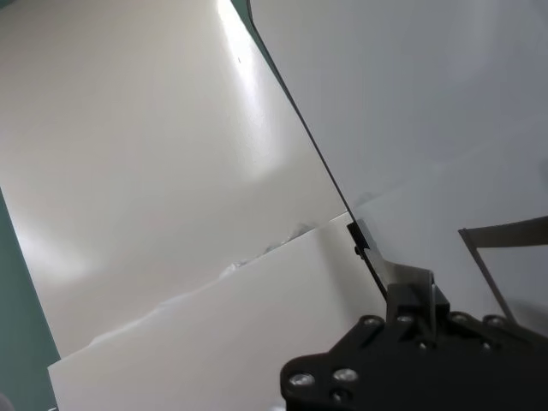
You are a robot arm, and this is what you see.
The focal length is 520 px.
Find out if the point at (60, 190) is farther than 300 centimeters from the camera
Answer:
no
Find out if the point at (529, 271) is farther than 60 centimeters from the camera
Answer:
no
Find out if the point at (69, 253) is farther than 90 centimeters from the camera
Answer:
yes
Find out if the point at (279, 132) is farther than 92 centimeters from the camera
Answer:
yes
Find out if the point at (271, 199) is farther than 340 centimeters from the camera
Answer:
no
